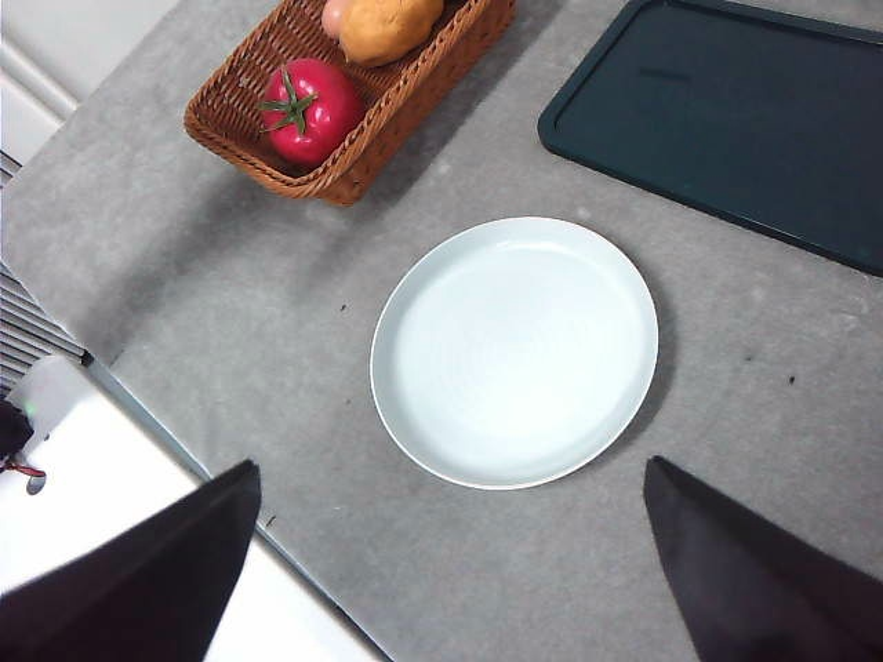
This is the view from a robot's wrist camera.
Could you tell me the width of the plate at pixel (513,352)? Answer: Probably around 18.4cm.
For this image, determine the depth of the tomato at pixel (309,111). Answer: 48.8cm, roughly.
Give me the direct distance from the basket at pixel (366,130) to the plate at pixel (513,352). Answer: Just about 19.5cm.
